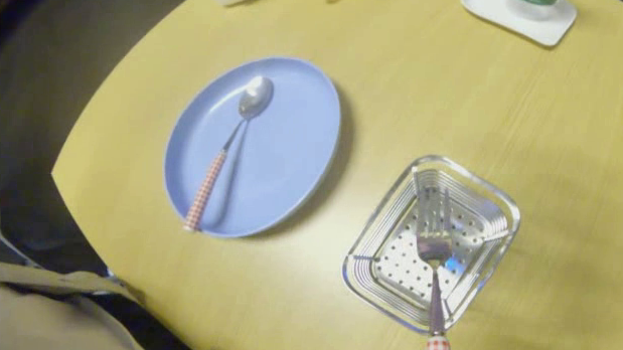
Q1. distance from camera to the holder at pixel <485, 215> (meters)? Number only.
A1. 0.250

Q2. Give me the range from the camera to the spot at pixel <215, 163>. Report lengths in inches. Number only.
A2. 13.3

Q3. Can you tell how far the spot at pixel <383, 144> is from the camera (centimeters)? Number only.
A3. 31.3

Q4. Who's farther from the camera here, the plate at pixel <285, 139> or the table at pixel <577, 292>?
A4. plate

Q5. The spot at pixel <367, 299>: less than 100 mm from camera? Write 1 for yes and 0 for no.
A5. 0

